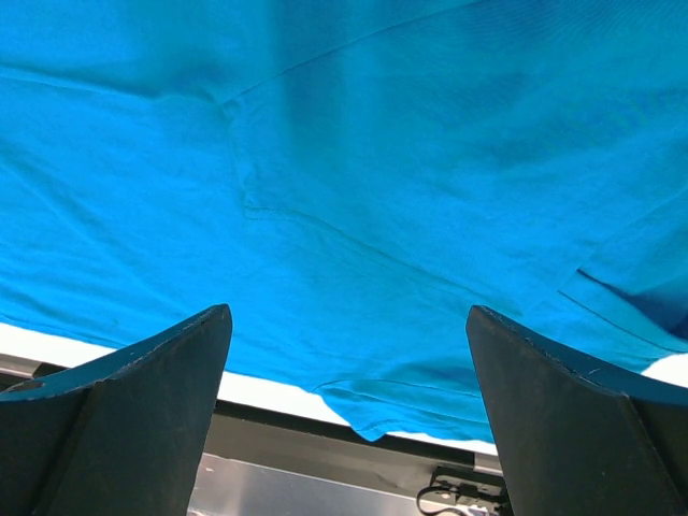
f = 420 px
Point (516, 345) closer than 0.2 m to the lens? yes
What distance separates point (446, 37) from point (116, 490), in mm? about 145 mm
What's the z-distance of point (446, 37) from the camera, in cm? about 12.9 cm
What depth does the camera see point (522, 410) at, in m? about 0.102 m
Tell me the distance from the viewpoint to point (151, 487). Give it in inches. about 3.7 in
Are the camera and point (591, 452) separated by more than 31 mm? yes
